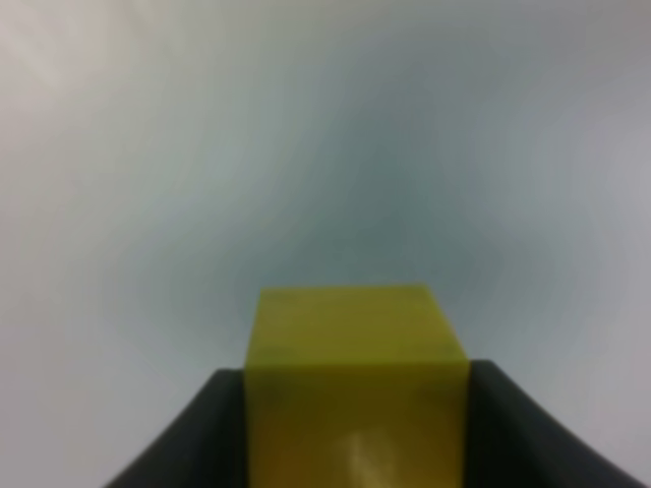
Any idea how far the spot at pixel (115, 185) is from the spot at pixel (246, 289)? Give it in m.
About 0.053 m
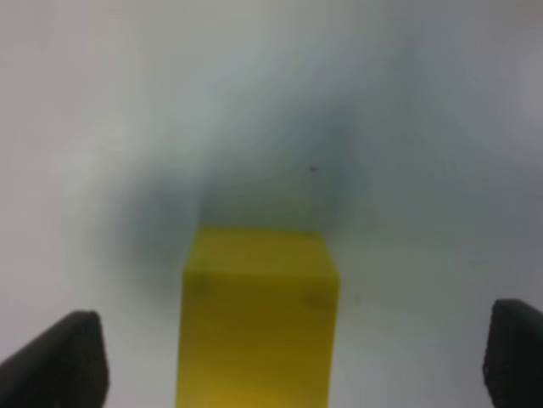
Any idea how far the spot at pixel (176, 140) is from the spot at pixel (53, 268)? Give it in m.
About 0.053 m
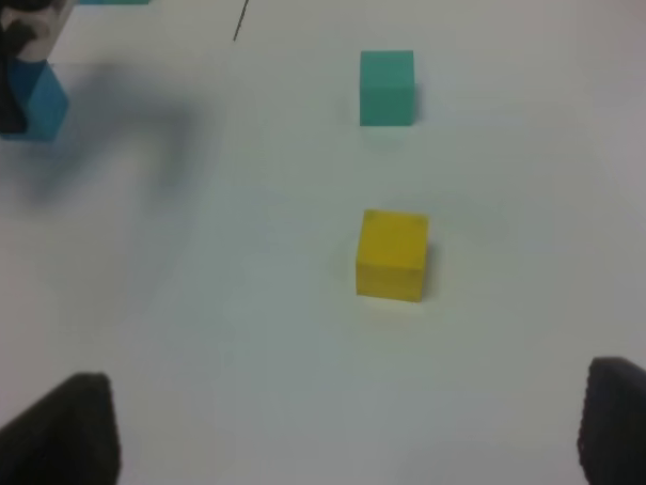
Any idea how far the spot at pixel (403, 174) is from the spot at pixel (430, 460)? Give it in m.
About 0.203 m
